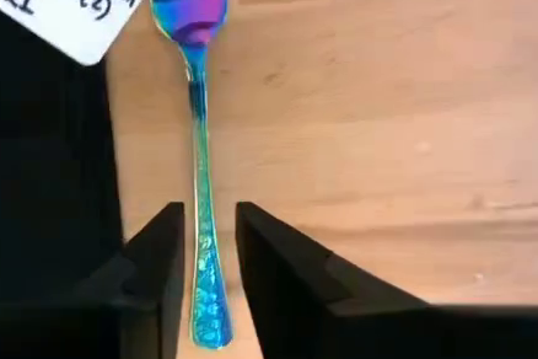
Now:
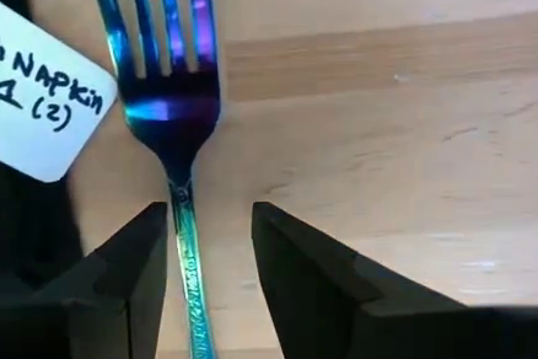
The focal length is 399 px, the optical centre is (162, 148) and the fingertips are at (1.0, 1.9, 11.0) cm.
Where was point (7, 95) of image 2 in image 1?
out of view
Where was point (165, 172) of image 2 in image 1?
[183, 61]
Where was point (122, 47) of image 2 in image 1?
out of view
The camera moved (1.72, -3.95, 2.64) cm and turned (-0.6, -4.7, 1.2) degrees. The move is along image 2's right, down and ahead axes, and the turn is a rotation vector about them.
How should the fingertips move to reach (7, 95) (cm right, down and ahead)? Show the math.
Same point in image 1: out of view, so can't triangulate
Estimated depth ≈ 10.1 cm
Right of the camera = (x - centre x) · depth / focal length = (7 - 162) · 10.1 / 399 = -3.9 cm
Down from the camera = (y - centre y) · depth / focal length = (95 - 148) · 10.1 / 399 = -1.3 cm
From the fingertips = (right, down, depth) - fingertips = (-3.9, -1.3, 10.1) - (1.0, 1.9, 11.0) = (-4.9, -3.2, -0.9) cm
Is that point where the fingertips would close? no
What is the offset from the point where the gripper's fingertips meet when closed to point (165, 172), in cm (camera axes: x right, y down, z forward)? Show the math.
Same point in image 1: (183, 61)
Lens distortion: small
With the camera's turn undone = (183, 61) rotated by (0.6, 4.7, -1.2) degrees = (214, 55)
Shift in y = 55 - 172 = -117 px
Pixels from centre = 55 - 148 = -93 px
Depth = (focal length · move down - pixels from centre · move ahead) / shift = (399 · (-3.95) - (-93) · 2.64) / (-117) = (-1576.05 - (-245.52)) / (-117) = -1330.53 / (-117) = 11.4 cm
Right of the camera = (x - centre x) · depth / focal length = (165 - 162) · 11.4 / 399 = 0.1 cm
Down from the camera = (y - centre y) · depth / focal length = (172 - 148) · 11.4 / 399 = 0.7 cm
From the fingertips = (right, down, depth) - fingertips = (0.1, 0.7, 11.4) - (1.0, 1.9, 11.0) = (-0.9, -1.2, 0.4) cm
Is that point where the fingertips would close? maybe
